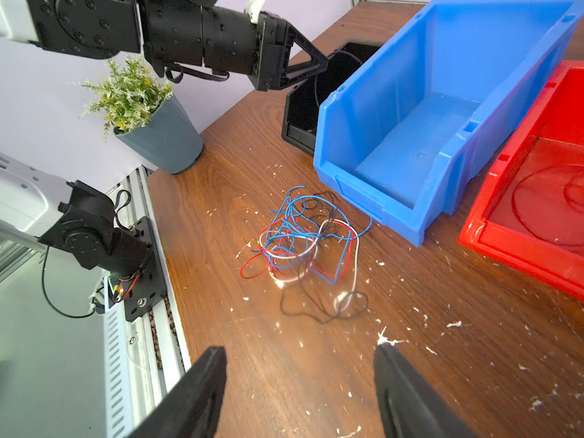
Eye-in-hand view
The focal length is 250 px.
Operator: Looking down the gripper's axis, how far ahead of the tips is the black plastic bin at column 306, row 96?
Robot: That'd be 15.3 inches.
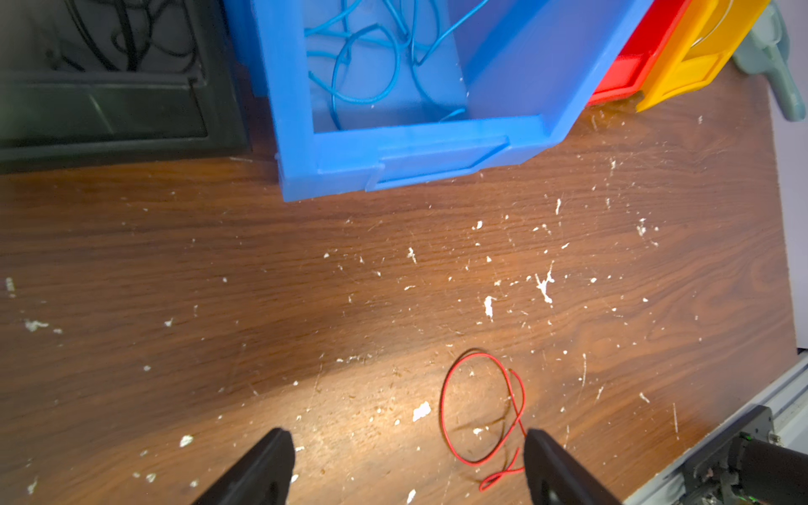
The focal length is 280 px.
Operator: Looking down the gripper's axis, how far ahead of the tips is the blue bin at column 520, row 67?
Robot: That'd be 5.1 inches.
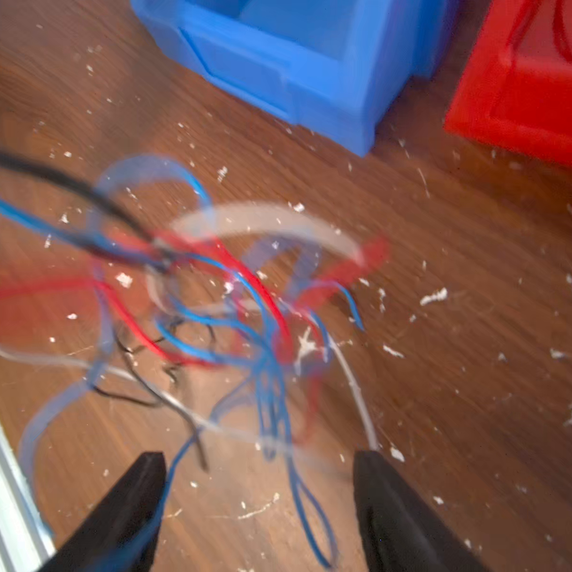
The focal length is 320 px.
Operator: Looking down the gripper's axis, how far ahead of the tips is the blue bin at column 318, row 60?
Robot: That'd be 4.1 inches.
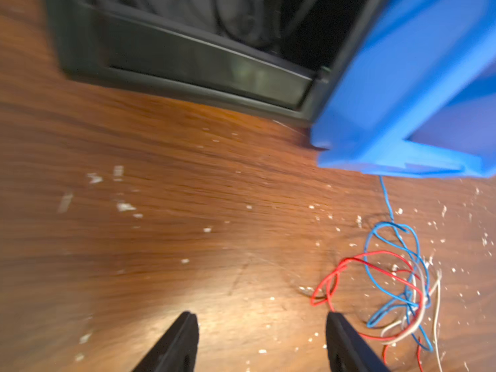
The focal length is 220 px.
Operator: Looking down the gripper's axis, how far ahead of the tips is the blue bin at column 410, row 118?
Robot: That'd be 1.5 inches.
